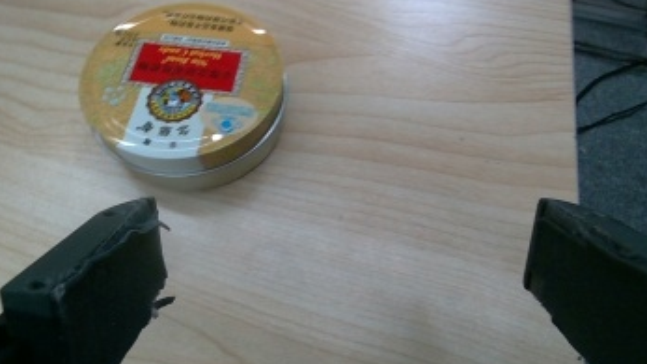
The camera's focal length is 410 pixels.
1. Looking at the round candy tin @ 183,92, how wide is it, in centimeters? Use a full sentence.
The round candy tin @ 183,92 is approximately 6.8cm in width.
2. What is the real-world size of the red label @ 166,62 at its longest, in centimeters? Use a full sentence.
The physical length of the red label @ 166,62 comes to roughly 3.6cm.
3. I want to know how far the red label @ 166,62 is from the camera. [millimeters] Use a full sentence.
The depth of the red label @ 166,62 is 141mm.
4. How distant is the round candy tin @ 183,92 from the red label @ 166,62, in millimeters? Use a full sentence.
In the real scene, the red label @ 166,62 and the round candy tin @ 183,92 are separated by 15mm, point to point.
